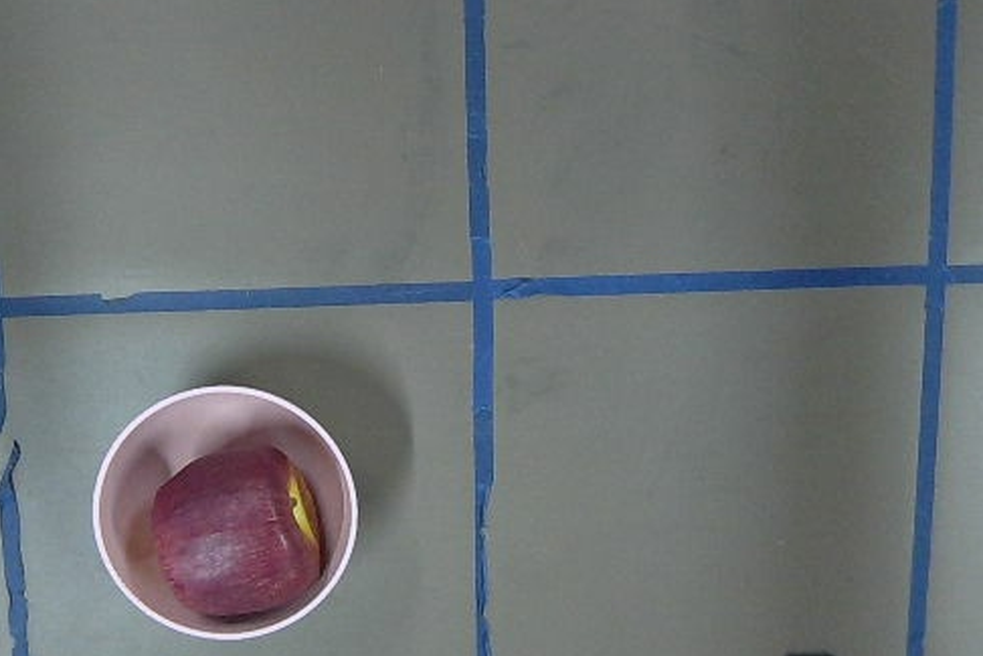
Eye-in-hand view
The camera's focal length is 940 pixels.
Any idea how wide the apple seen at 237,533 is? Use a full sentence.

The apple seen at 237,533 has a width of 7.6 centimeters.

Estimate the distance that separates the bowl seen at 128,466 and the apple seen at 237,533. Use a full sentence.

The actual distance between the bowl seen at 128,466 and the apple seen at 237,533 is close to 6.2 centimeters.

How far is the apple seen at 237,533 from me, looking through this camera? Use a full sentence.

The apple seen at 237,533 appears at a camera distance of 42.0 centimeters.

